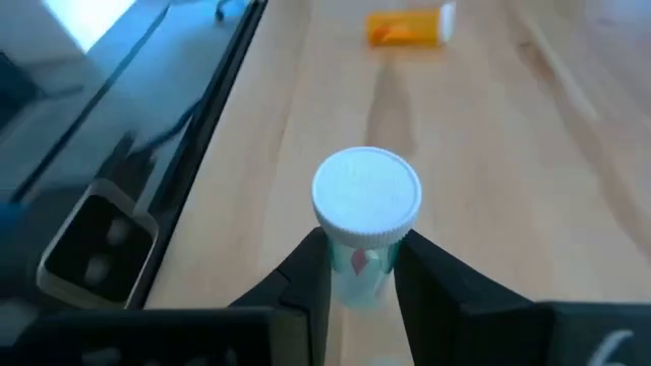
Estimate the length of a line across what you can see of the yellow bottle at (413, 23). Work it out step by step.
Actual size: about 6.4 cm
Endpoints: (367, 23), (454, 23)
Size in pixels = 454 - 367 = 87 px
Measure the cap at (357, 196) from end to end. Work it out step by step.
Actual size: about 2.6 cm
Endpoints: (311, 192), (421, 203)
Size in pixels = sqrt((421 - 311)^2 + (203 - 192)^2) = 111 px
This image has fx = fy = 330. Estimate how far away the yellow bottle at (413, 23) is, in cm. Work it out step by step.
Distance from the camera = focal length * actual size / size in pixels = 330 * 6.4 / 87 = 24.3 cm
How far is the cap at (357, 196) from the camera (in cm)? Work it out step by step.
Distance from the camera = focal length * actual size / size in pixels = 330 * 2.6 / 111 = 7.7 cm
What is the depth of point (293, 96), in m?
0.238
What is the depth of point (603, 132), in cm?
17.5
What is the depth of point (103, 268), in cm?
13.3
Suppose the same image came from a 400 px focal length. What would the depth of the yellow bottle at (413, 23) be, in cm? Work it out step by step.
Distance from the camera = focal length * actual size / size in pixels = 400 * 6.4 / 87 = 29.4 cm
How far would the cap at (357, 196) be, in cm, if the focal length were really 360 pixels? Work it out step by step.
Distance from the camera = focal length * actual size / size in pixels = 360 * 2.6 / 111 = 8.4 cm
